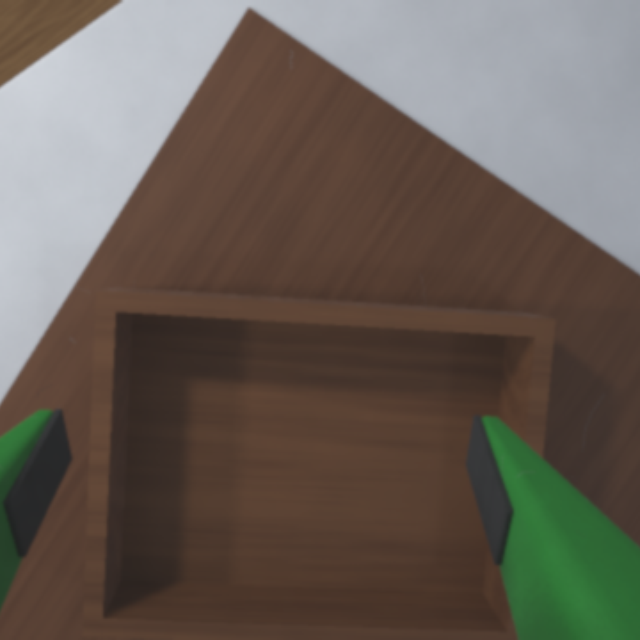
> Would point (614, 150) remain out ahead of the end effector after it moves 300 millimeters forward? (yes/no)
no
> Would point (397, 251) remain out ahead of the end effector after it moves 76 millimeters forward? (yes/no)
yes
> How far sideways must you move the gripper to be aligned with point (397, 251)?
right: 2 inches
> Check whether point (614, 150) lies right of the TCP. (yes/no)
yes
